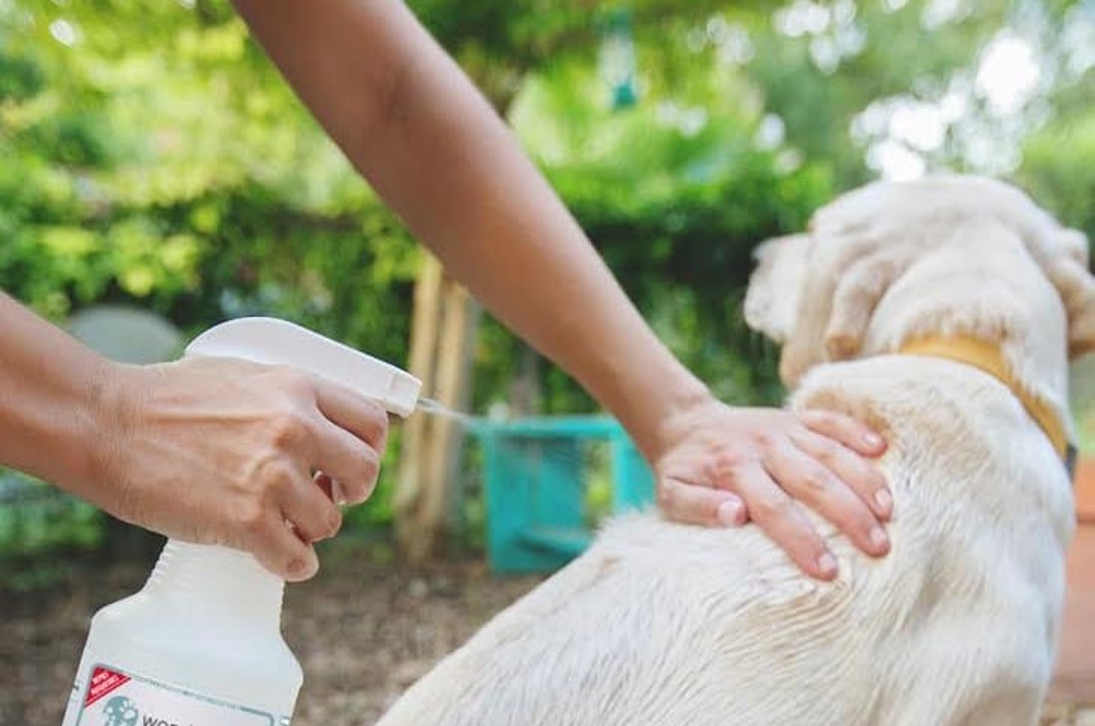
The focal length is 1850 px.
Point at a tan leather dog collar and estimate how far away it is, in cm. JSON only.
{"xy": [1000, 373], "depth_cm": 119.9}
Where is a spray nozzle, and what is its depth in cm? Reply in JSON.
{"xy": [309, 356], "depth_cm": 91.3}
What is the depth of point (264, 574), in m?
0.908
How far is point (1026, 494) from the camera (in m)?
1.157
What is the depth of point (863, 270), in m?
1.266
